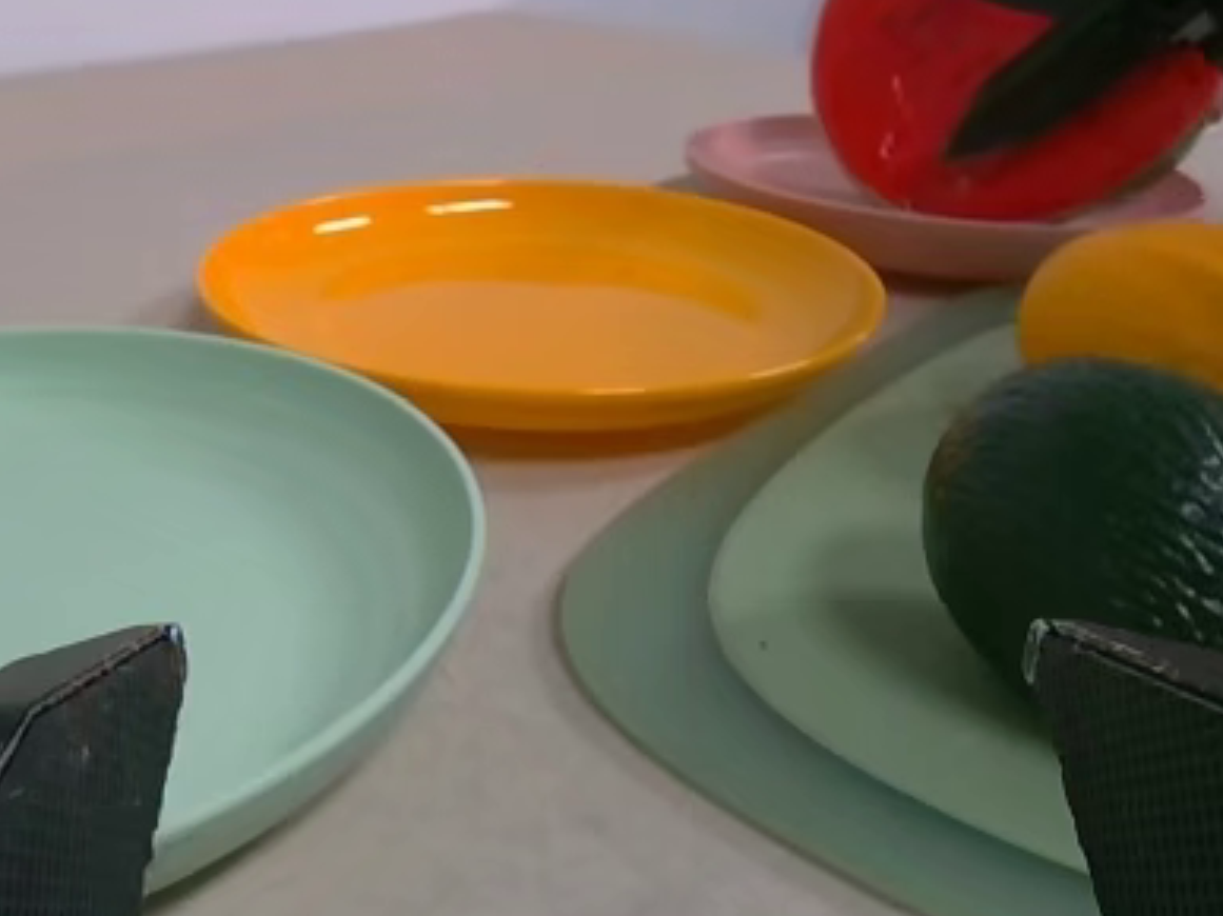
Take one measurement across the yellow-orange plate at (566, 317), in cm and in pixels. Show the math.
Actual size ≈ 16.5 cm
Endpoints: (210, 317), (883, 317)
Size in pixels = 883 − 210 = 673 px
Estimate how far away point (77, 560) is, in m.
0.230
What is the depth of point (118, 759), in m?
0.088
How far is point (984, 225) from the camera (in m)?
0.360
